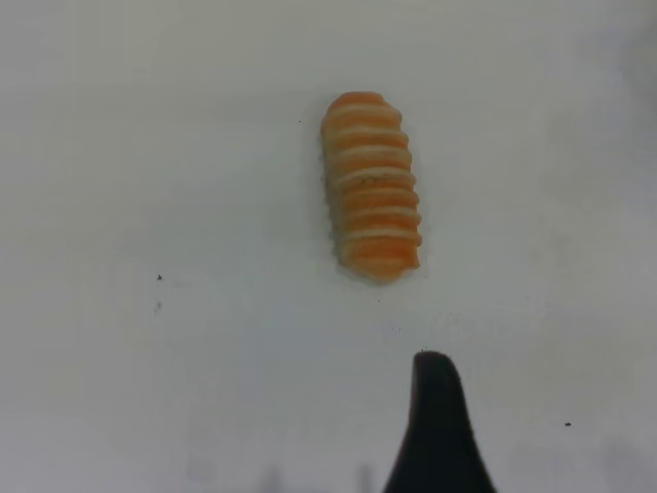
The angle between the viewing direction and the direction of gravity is 22 deg.
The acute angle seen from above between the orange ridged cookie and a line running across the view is 84 deg.
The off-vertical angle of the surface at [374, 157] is 84 deg.
